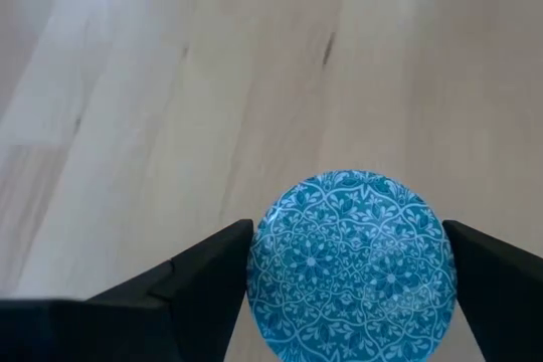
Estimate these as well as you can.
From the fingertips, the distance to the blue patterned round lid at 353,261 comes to 14 millimetres.
